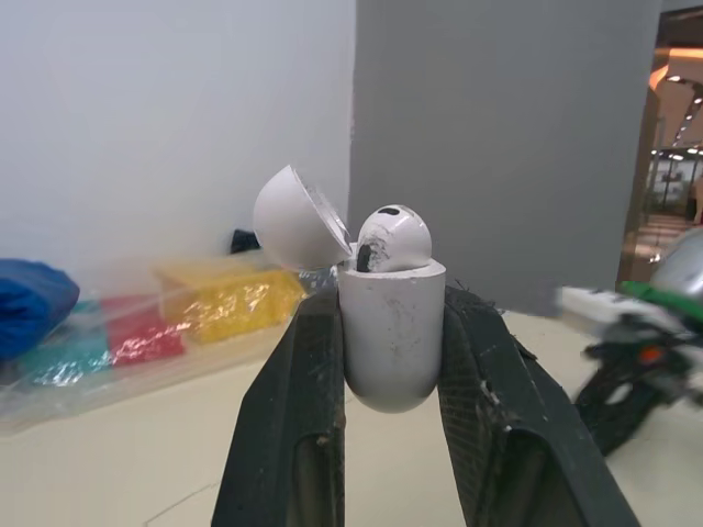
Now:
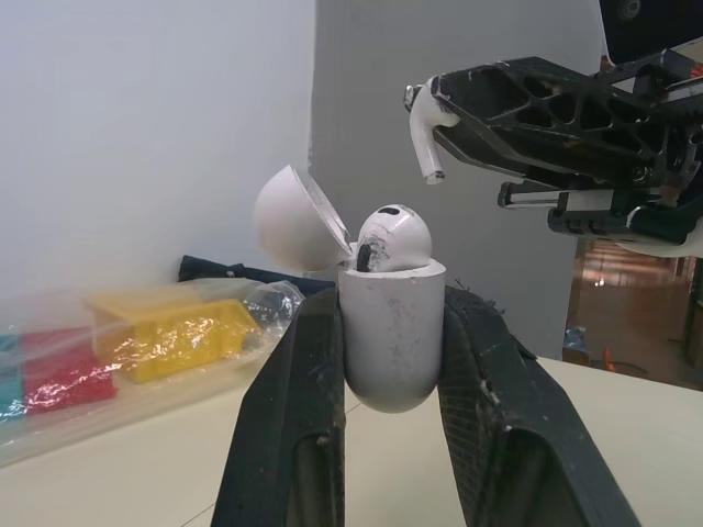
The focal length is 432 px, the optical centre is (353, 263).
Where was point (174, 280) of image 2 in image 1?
[227, 252]
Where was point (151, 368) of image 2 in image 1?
[215, 328]
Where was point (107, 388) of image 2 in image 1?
[177, 345]
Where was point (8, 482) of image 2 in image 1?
[106, 417]
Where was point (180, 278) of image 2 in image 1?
[233, 250]
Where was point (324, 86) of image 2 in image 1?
[366, 60]
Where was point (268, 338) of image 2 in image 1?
hidden
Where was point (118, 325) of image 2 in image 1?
[182, 291]
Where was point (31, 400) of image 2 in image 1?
[118, 352]
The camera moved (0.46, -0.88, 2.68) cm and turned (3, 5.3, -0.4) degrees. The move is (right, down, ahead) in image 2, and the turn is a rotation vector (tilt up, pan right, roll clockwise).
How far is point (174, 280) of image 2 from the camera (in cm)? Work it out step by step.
Match in image 1: (227, 252)
Lens distortion: small
Without the rotation = (227, 252) rotated by (-3, -5.3, 0.4) degrees = (182, 274)
Disparity in x = 182 - 174 = 8 px, too small to triangulate
Estimated depth ≈ 69.6 cm
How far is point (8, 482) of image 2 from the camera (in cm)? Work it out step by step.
Match in image 1: (106, 417)
Lens distortion: small
Without the rotation = (106, 417) rotated by (-3, -5.3, 0.4) degrees = (42, 451)
Disparity in x = 42 - 8 = 34 px
Pixels from centre = 42 - 353 = -311 px
Depth = (focal length × move right - pixels from centre × move ahead) / disparity = (432 × 0.46 - (-311) × 2.68) / 34 = (198.72 - (-833.48)) / 34 = 1032.2 / 34 = 30.4 cm
